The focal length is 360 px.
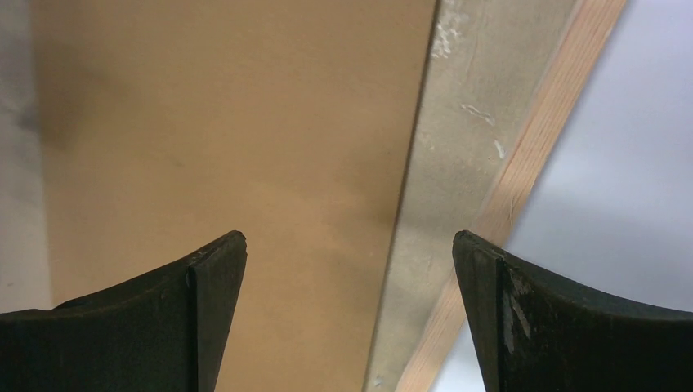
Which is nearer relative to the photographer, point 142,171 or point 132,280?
point 132,280

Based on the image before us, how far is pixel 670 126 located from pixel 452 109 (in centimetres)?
8.3

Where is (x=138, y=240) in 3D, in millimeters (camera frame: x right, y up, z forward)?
(-164, -29, 269)

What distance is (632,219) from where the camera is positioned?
146 millimetres

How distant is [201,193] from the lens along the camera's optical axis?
23.5 cm

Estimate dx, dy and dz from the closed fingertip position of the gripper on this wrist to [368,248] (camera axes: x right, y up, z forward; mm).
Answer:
(10, -10, 46)

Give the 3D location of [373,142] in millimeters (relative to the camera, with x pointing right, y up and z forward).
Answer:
(10, 31, 183)

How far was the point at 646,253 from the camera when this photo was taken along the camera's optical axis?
147 mm

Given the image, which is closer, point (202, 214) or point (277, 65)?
point (277, 65)

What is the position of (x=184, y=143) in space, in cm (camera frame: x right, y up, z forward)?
(-11.1, 3.9, 23.2)

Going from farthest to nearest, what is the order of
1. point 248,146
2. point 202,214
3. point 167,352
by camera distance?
1. point 202,214
2. point 248,146
3. point 167,352

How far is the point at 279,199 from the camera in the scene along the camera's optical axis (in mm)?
212

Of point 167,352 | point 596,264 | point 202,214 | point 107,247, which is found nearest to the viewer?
point 167,352

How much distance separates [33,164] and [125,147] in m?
0.121

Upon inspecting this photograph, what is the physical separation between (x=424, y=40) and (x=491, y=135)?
0.178 feet

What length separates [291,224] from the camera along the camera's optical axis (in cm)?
21.2

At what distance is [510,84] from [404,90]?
48 millimetres

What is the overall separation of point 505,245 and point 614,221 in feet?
0.146

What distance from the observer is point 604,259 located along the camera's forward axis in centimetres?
15.3

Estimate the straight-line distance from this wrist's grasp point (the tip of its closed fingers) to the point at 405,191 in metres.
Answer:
0.047

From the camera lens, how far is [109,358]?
0.066 metres

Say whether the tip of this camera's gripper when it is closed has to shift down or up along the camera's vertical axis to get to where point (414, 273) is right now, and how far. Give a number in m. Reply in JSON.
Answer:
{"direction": "down", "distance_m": 0.023}

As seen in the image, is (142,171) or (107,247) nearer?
(142,171)

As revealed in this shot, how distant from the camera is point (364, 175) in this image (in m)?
0.188

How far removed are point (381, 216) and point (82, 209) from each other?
258 mm

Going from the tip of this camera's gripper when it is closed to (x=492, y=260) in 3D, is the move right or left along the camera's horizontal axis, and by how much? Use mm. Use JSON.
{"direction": "right", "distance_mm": 45}

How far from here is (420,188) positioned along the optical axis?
17.9cm
